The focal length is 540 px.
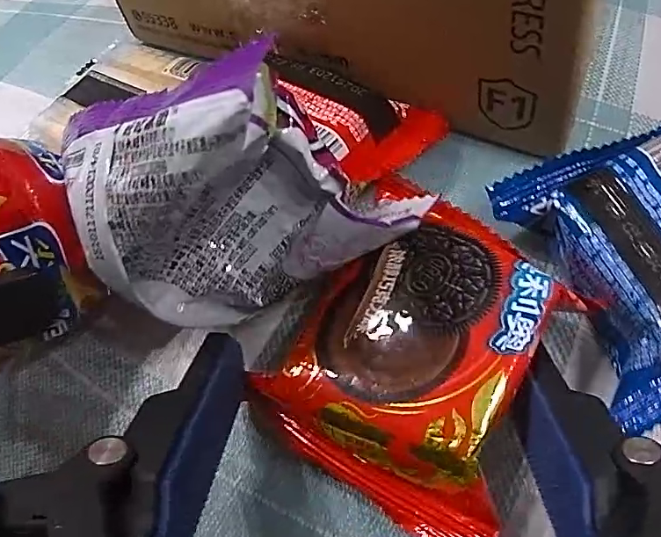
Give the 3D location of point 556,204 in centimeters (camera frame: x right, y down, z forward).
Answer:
(5.5, -1.5, 12.2)

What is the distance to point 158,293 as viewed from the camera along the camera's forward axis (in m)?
0.108

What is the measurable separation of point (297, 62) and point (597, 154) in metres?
0.107

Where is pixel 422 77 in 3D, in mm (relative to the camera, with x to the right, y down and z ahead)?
(28, -58, 155)

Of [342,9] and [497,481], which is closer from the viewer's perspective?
[497,481]

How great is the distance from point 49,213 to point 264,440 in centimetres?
7.8

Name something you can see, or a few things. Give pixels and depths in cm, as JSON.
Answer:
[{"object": "red Oreo pack", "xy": [408, 378], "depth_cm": 10.6}]

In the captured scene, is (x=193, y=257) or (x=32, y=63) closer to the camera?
(x=193, y=257)

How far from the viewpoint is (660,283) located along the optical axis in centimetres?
10.4

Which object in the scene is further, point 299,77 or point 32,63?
point 32,63

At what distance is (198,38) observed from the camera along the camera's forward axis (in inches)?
7.95

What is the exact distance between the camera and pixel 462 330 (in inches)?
4.24

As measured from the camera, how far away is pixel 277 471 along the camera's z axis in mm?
126

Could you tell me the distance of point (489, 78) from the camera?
141 mm

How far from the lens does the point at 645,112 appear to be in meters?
0.163

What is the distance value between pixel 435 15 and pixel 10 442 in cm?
17.9

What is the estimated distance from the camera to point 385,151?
14.9 centimetres

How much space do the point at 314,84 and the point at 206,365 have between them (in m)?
0.091
